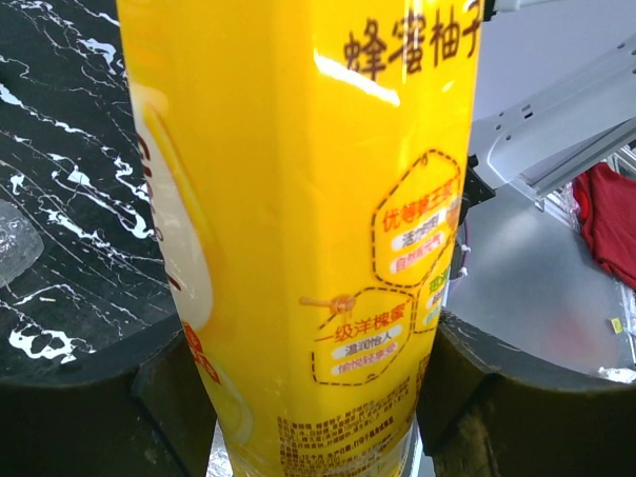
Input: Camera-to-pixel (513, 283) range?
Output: About 61.5 cm.
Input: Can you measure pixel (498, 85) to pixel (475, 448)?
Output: About 74.8 cm.
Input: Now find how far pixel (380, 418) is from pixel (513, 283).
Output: About 59.5 cm.
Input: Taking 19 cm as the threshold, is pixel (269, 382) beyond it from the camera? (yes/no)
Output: No.
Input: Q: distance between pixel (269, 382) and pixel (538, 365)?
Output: About 5.3 cm.
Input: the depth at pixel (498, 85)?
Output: About 70.4 cm.
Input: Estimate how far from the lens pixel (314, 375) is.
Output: About 7.7 cm.
